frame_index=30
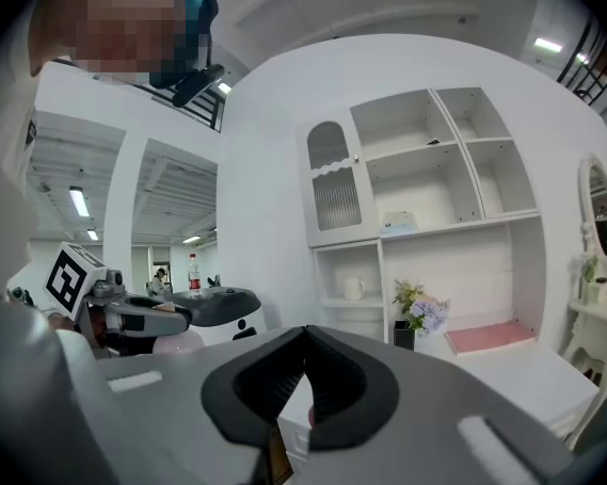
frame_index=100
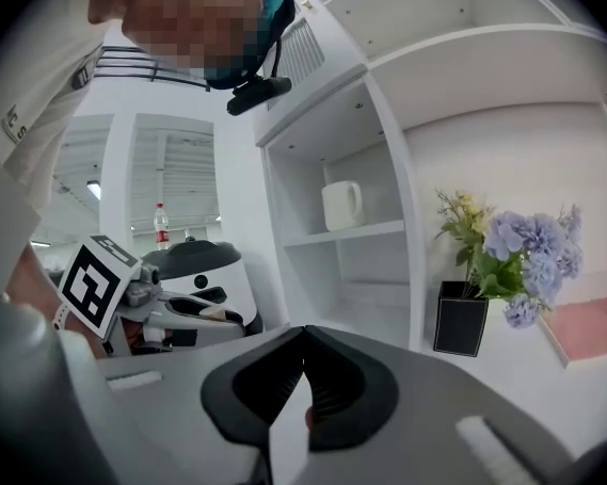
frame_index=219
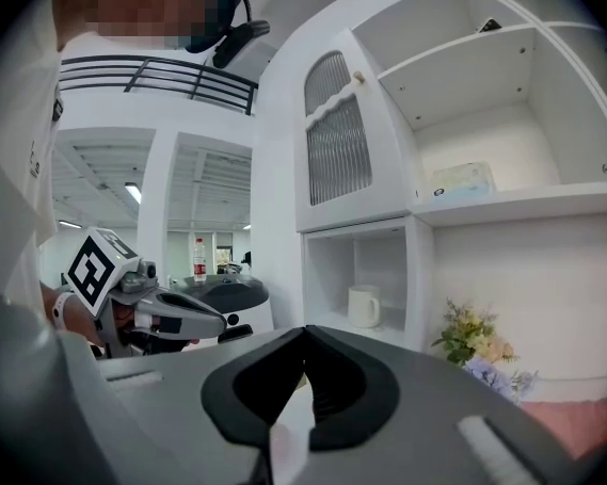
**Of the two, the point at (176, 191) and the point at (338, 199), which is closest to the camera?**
The point at (338, 199)

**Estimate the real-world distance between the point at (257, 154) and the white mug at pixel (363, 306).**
62.6 inches

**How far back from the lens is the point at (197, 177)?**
85.2 inches

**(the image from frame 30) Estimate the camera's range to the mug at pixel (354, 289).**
25.3 inches

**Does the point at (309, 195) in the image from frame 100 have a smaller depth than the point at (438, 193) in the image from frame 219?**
No

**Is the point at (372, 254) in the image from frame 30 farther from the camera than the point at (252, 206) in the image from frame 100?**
No

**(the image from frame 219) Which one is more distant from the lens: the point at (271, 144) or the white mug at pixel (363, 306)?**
The point at (271, 144)

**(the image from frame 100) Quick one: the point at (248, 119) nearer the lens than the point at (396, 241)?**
No

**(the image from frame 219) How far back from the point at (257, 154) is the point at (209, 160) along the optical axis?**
18.7 inches

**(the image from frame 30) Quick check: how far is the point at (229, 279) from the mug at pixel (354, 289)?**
45.0 inches

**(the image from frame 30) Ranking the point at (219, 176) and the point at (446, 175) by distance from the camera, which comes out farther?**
The point at (219, 176)

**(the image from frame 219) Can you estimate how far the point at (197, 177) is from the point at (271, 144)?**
66.5 inches

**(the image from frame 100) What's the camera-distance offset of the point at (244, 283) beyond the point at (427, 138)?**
16.1 inches

